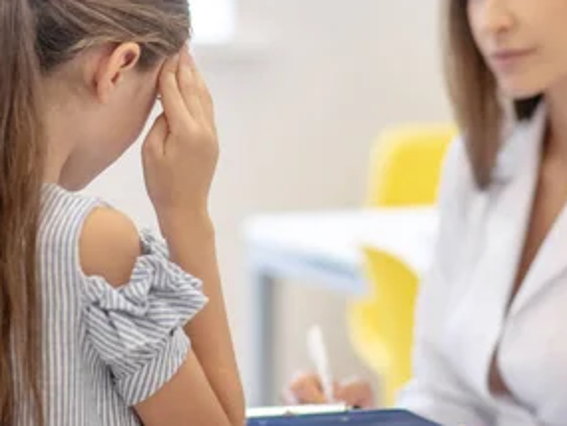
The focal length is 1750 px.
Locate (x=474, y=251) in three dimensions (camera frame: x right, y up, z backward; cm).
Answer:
(23, -5, -215)

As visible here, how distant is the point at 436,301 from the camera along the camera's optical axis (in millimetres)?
2180

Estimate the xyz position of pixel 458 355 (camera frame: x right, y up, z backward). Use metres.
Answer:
(0.21, -0.17, -2.09)

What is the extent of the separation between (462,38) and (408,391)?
443 millimetres

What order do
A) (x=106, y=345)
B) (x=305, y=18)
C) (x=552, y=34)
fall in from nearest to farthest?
1. (x=106, y=345)
2. (x=552, y=34)
3. (x=305, y=18)

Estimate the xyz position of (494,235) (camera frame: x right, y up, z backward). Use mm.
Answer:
(254, -28, -2115)

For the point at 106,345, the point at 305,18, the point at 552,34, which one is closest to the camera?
the point at 106,345

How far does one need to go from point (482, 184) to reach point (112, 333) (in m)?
0.95

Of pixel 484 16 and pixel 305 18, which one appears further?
pixel 305 18

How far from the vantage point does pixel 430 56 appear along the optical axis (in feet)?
14.5

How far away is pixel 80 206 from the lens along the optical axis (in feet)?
4.37

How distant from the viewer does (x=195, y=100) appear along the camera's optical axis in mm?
1423

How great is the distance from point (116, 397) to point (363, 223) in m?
2.13

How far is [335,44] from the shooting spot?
4.32m

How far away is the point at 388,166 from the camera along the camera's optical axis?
3.83 metres

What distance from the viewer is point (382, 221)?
3.42 metres

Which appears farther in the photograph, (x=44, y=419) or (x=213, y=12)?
(x=213, y=12)

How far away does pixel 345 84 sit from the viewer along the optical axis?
4344mm

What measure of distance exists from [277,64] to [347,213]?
2.38ft

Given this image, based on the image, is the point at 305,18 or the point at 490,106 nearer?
the point at 490,106

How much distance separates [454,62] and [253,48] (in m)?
2.08

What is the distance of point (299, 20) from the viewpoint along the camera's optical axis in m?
4.29

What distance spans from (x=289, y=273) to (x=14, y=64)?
2035 mm
